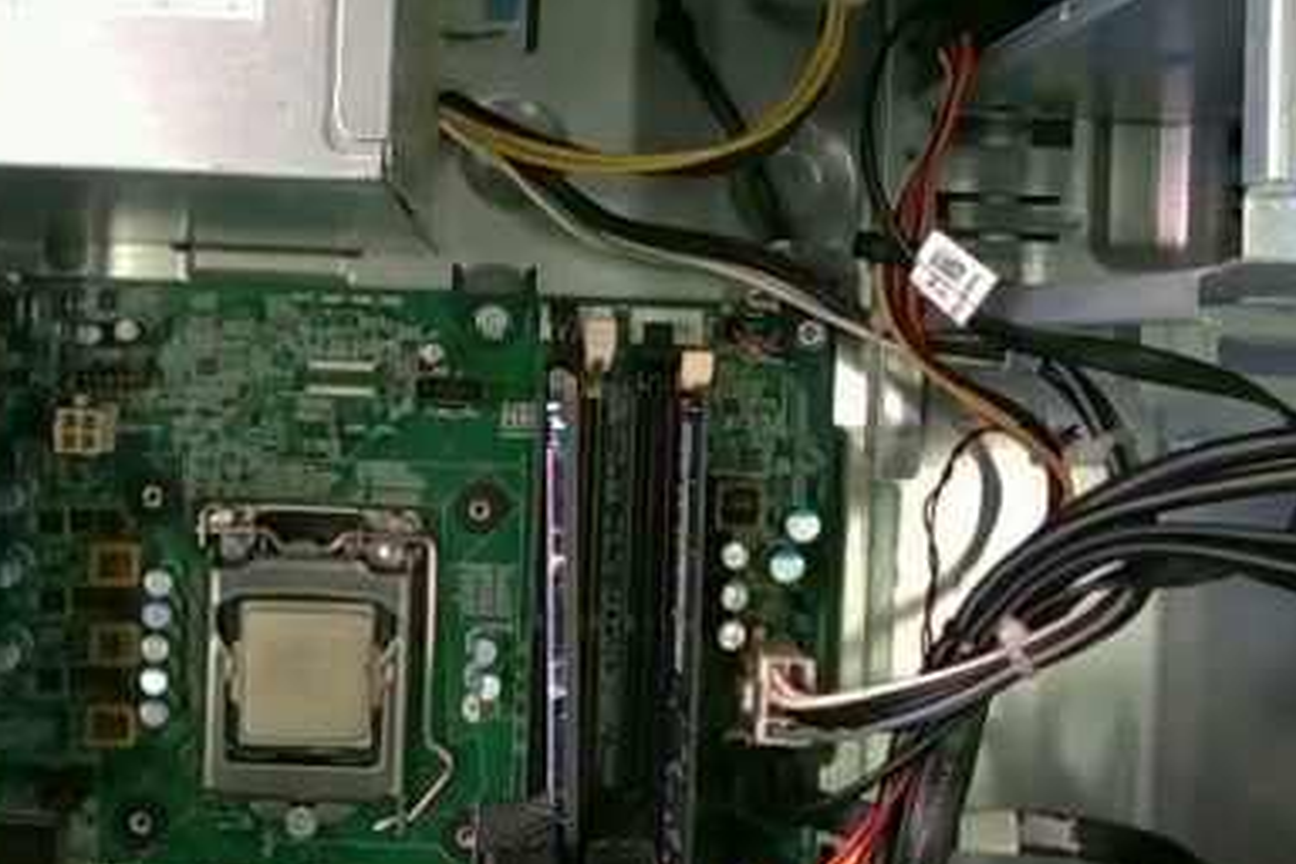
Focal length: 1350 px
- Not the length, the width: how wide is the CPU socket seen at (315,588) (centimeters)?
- 4.7 cm
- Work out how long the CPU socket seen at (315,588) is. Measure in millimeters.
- 67 mm
